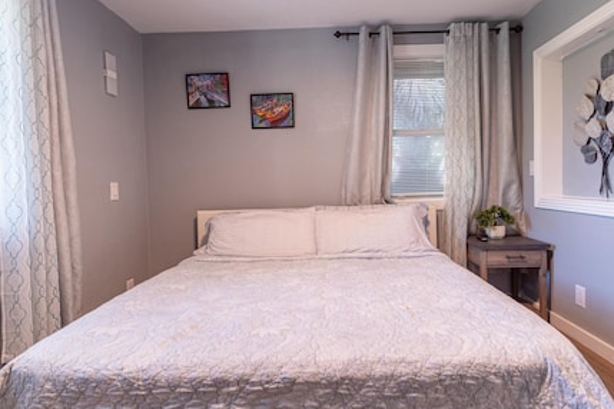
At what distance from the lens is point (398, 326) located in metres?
1.16

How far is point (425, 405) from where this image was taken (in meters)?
0.98

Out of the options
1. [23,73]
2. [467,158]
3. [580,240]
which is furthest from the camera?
[467,158]

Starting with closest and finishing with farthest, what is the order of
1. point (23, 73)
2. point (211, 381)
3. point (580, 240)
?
point (211, 381) < point (23, 73) < point (580, 240)

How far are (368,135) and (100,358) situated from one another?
7.30 ft

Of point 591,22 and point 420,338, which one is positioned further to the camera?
point 591,22

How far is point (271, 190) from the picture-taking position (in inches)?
114

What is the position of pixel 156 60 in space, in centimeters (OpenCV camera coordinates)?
(-123, -120, 288)

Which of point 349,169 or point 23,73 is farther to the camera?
point 349,169

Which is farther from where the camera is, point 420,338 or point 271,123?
point 271,123

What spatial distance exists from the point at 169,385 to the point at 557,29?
2.90 metres

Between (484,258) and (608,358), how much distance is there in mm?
830

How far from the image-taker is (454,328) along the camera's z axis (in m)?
1.12

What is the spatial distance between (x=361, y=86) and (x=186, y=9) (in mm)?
1381

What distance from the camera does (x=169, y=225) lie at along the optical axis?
117 inches

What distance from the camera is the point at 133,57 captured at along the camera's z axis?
2.80m

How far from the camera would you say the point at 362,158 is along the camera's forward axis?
8.96ft

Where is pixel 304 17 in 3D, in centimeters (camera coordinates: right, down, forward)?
(-1, -144, 257)

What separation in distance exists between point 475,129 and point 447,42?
2.38 feet

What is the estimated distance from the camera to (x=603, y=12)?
1746 millimetres

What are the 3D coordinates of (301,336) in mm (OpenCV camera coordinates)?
(-11, 420, 1128)

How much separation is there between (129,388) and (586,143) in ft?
8.90

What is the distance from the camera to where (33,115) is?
1.74 metres
